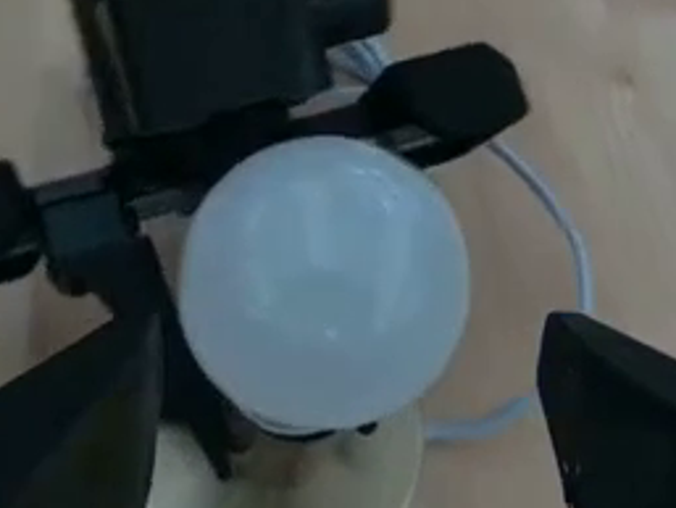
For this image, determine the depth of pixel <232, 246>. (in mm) Depth: 162 millimeters.
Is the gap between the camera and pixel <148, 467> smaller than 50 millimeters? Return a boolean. False
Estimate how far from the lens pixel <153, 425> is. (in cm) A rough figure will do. The depth is 10 centimeters.
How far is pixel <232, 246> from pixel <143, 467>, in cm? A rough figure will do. That's roughly 7 centimeters.
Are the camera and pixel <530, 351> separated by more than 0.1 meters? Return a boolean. True
